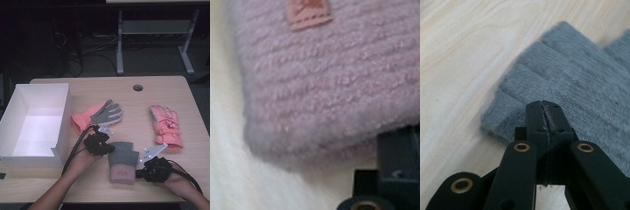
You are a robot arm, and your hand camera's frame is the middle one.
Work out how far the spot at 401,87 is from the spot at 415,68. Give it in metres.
0.007 m.
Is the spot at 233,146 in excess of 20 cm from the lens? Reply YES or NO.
NO.
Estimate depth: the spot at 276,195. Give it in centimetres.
12.2 cm.
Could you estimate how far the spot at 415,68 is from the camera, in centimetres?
10.2 cm.
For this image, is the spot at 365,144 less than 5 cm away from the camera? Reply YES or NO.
NO.
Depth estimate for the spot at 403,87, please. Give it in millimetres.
102 mm.
